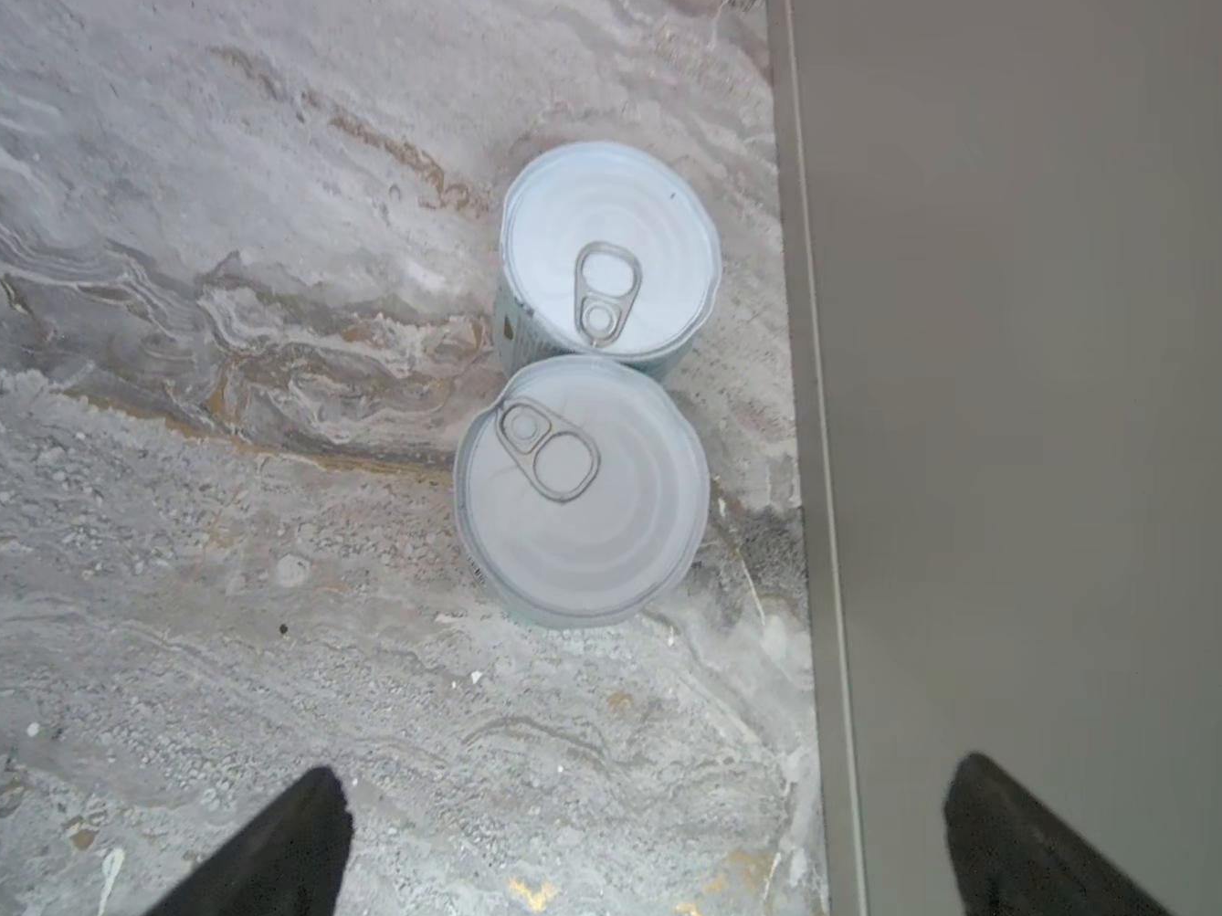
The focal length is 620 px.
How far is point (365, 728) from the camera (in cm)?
20.2
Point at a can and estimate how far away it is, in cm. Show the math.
Pixel: (581, 460)
Edge pixels: (505, 387), (654, 598)
Size in the image = √((654 − 505)² + (598 − 387)²) = 258 px
Actual size ≈ 7.2 cm
Distance from the camera = focal length × actual size ÷ size in the image = 620 × 7.2 ÷ 258 = 17.3 cm
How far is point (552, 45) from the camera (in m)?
0.294
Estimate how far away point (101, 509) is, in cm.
19.9
